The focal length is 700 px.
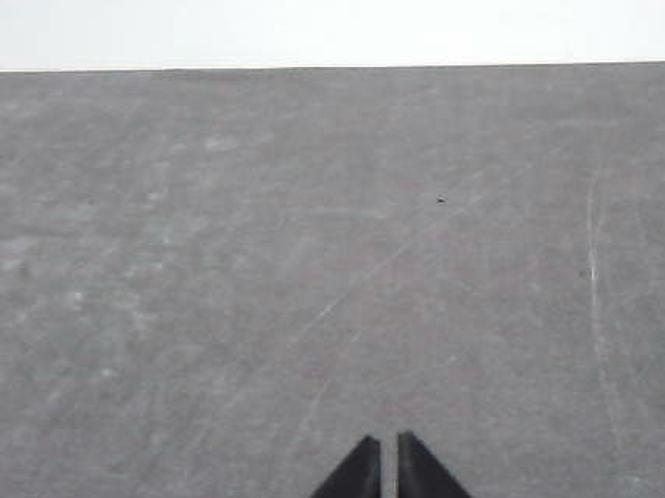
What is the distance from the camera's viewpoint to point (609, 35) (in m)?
0.653

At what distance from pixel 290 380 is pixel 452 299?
98 millimetres

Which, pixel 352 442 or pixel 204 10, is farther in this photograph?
pixel 204 10

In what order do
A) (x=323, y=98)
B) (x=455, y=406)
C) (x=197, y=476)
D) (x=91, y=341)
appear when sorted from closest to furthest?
(x=197, y=476) → (x=455, y=406) → (x=91, y=341) → (x=323, y=98)

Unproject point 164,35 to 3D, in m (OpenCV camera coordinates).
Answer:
(-0.158, -0.202, 0.698)

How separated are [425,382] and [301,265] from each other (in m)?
0.117

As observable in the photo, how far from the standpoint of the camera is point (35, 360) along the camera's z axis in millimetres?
333

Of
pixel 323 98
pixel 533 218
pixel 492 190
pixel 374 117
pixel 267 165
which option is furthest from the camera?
pixel 323 98

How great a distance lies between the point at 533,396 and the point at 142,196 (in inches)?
11.70

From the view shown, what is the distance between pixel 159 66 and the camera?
71.4 centimetres

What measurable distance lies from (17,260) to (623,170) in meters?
0.385

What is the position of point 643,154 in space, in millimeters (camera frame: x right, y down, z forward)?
(223, -68, 495)

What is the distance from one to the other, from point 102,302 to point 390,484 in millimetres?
288

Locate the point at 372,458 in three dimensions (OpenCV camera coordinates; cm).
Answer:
(0.7, 3.4, 11.3)

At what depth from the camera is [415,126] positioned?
565 millimetres

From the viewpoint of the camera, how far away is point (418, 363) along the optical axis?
1.028 feet

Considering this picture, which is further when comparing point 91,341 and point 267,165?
point 267,165

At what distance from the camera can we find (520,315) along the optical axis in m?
0.340

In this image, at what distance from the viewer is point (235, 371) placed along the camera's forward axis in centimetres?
31.7

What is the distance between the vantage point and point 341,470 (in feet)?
0.352

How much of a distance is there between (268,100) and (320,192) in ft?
0.631

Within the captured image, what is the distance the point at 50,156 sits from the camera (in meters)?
0.545

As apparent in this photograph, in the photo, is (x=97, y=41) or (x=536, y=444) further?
(x=97, y=41)
